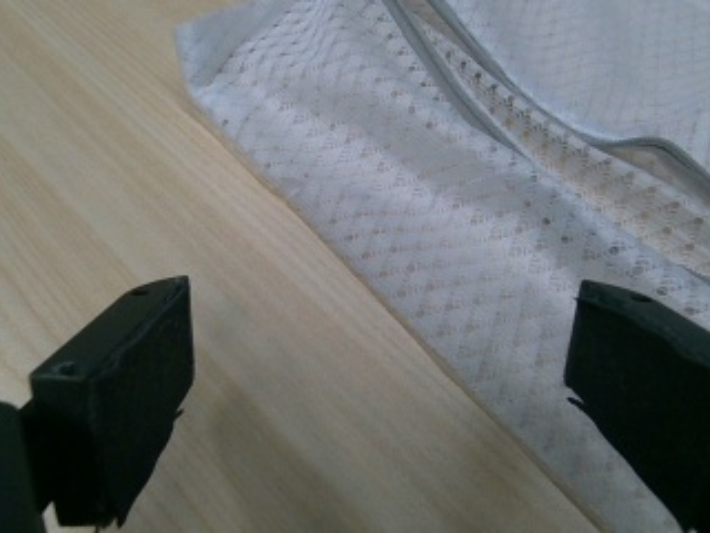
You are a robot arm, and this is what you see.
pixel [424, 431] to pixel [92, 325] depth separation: 40 mm
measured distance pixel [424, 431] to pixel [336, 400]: 21 mm
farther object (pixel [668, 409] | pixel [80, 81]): pixel [80, 81]
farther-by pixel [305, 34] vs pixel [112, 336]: 94 mm
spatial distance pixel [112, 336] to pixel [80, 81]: 125 mm
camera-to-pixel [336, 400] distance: 111 mm
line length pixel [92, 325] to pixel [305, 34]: 128 mm
